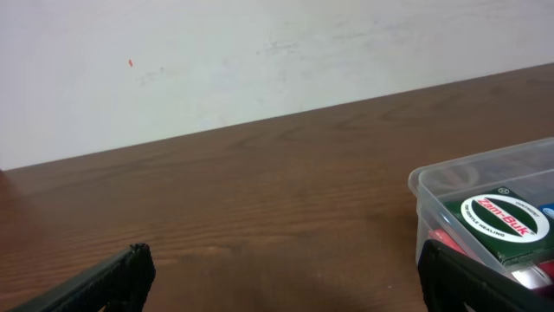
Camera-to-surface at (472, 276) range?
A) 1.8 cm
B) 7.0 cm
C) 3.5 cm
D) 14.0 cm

B

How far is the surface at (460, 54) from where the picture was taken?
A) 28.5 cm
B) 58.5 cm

B

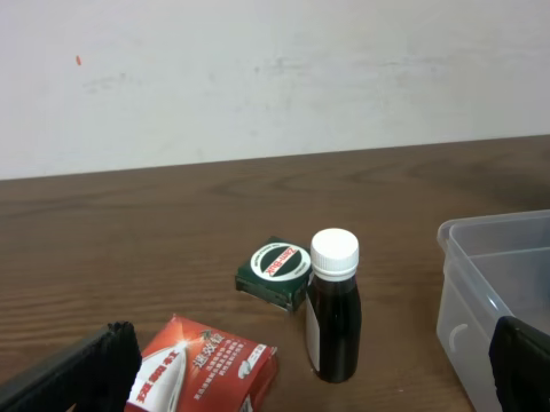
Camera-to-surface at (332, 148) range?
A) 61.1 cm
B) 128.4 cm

A

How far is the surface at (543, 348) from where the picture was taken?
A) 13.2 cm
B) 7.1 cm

B

